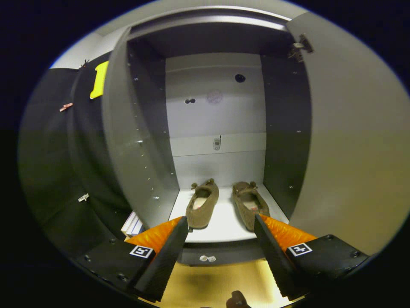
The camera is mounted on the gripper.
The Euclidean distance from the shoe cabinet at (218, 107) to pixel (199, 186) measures 12.1 in.
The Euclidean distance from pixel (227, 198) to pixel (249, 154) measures 7.9 in.
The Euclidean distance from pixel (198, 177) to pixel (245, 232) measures 12.1 in.
